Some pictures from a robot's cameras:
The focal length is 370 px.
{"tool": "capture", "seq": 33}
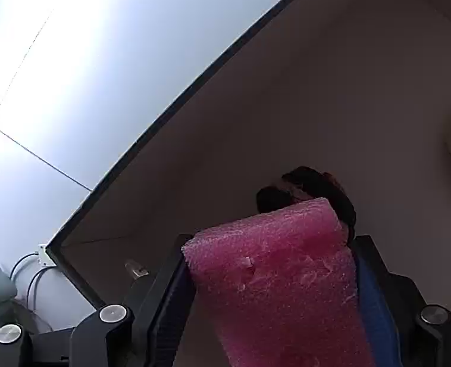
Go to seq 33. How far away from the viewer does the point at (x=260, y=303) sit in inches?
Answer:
4.2 in
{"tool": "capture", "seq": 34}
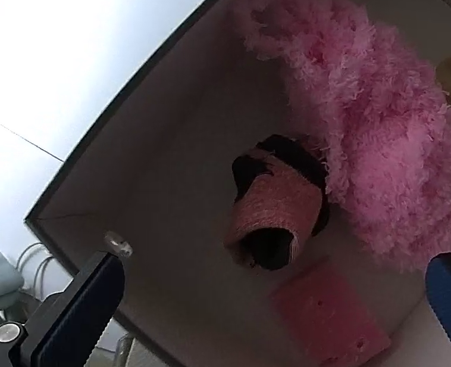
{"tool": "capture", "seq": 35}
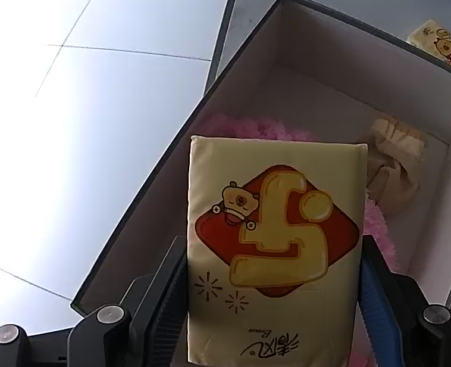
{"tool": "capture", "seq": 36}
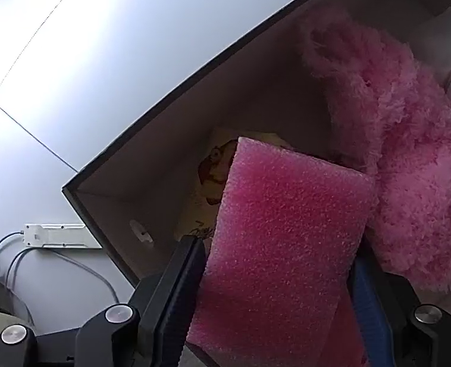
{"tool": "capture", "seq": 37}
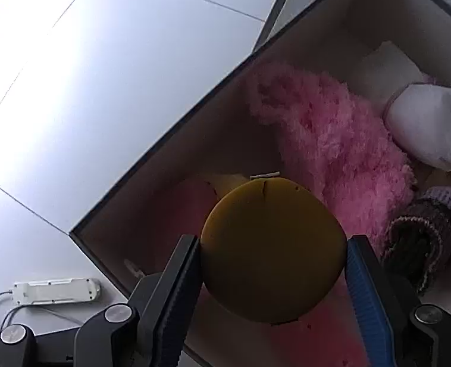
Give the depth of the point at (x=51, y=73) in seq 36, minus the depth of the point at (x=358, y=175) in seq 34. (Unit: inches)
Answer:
26.5 in
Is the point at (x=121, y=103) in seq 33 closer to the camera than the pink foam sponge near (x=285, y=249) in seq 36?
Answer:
no
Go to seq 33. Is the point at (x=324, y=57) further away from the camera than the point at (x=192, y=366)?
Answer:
yes
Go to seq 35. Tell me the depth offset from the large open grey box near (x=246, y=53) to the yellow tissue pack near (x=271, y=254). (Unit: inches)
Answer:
-6.2 in
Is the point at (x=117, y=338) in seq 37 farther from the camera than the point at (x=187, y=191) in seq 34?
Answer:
no
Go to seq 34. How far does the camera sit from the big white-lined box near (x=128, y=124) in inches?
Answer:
6.3 in
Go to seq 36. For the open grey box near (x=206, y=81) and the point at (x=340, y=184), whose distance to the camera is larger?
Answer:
the open grey box near (x=206, y=81)
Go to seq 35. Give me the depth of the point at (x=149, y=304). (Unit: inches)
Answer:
3.4 in
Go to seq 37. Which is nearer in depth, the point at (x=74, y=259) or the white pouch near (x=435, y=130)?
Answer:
the white pouch near (x=435, y=130)
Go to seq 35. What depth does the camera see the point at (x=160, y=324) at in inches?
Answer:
3.3 in
